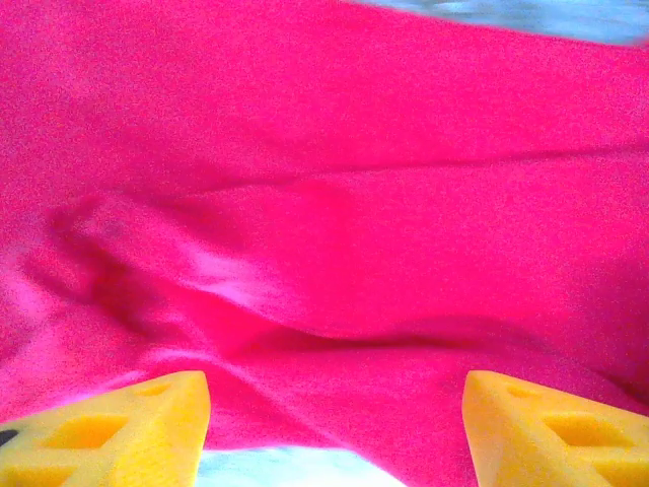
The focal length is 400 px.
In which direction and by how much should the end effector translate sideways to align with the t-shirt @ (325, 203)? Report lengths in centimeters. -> 0.5 centimeters to the left or so.
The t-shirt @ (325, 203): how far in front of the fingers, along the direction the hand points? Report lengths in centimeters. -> That'd be 13.5 centimeters.
